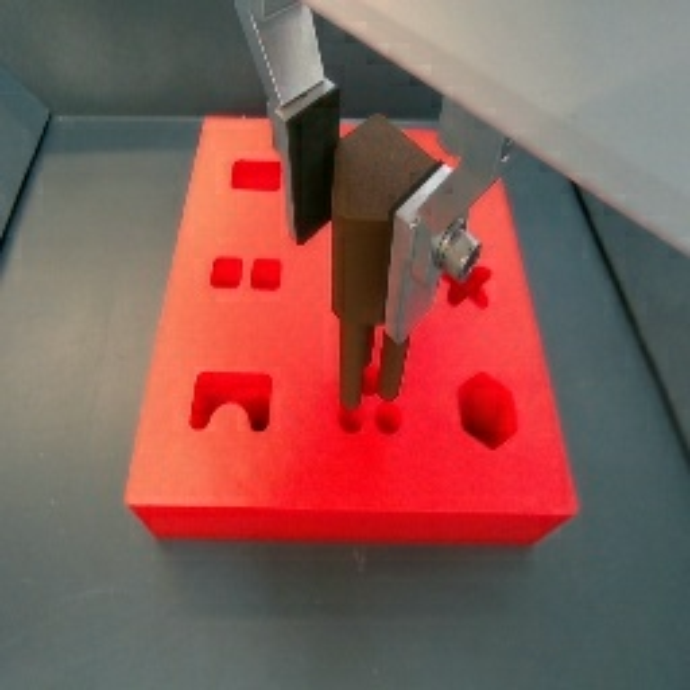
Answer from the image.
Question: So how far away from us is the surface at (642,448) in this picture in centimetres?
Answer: Roughly 28.8 cm

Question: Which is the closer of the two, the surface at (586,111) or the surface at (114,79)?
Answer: The surface at (586,111)

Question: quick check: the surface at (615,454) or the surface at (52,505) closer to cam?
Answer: The surface at (52,505)

